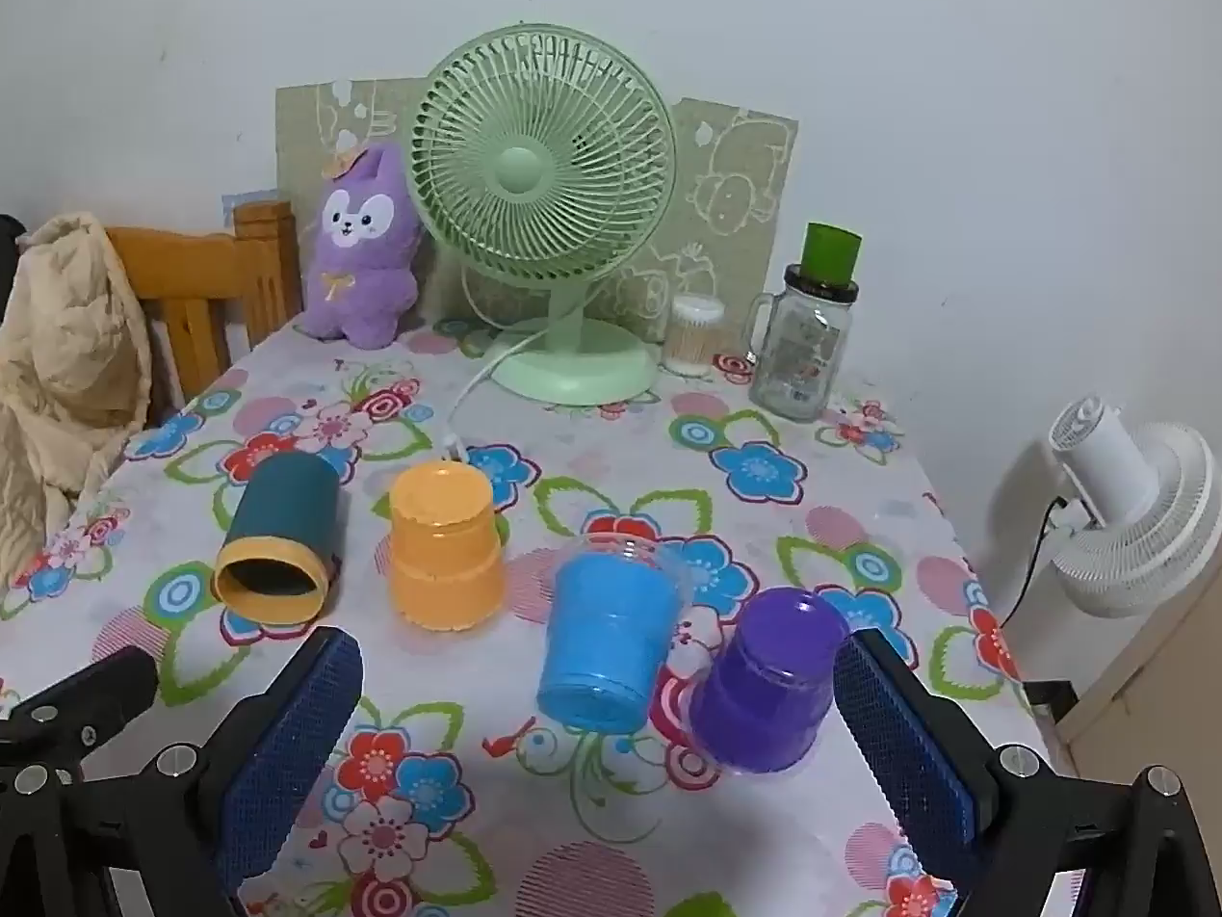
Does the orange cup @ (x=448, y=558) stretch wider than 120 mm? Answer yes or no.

no

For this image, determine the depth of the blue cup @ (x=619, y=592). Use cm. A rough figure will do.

28 cm

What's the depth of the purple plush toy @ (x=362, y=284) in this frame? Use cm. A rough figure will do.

56 cm

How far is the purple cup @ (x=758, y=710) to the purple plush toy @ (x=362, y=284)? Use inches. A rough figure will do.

21 in

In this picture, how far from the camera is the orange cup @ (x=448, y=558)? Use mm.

283 mm

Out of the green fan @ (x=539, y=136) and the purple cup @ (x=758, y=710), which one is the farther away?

the green fan

